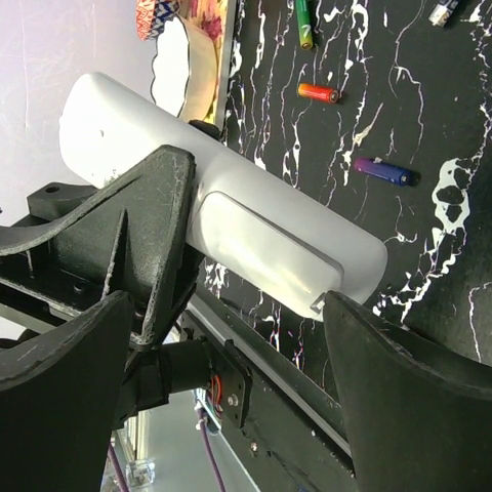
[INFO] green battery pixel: x=303, y=23
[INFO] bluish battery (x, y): x=383, y=170
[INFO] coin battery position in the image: not found
